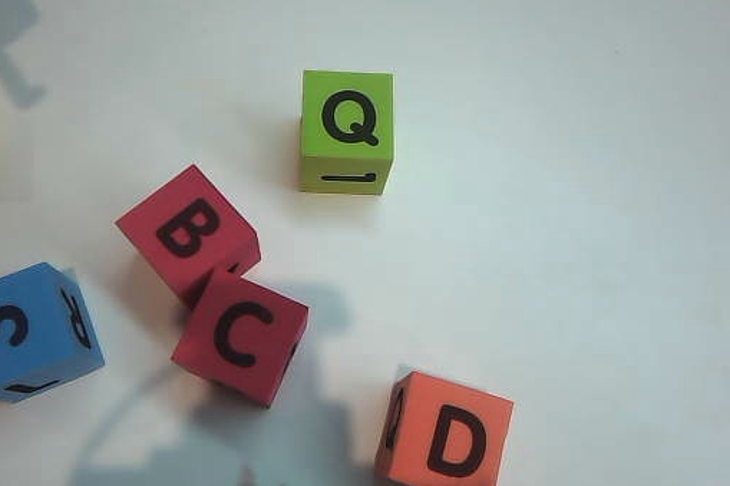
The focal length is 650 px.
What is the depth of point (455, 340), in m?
0.369
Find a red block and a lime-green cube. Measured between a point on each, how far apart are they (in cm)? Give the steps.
Red block: pixel (184, 227), depth: about 32.7 cm
Lime-green cube: pixel (347, 115), depth: about 35.0 cm
Gap across the image: about 10.3 cm
Depth gap = 35.0 - 32.7 = 2.3 cm
Total distance = sqrt(gap across the image^2 + depth gap^2) = sqrt(10.3^2 + 2.3^2) = 10.6 cm
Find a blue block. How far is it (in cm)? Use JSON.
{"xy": [22, 330], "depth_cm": 30.8}
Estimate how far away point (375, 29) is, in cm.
42.4
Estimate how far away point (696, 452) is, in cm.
35.7
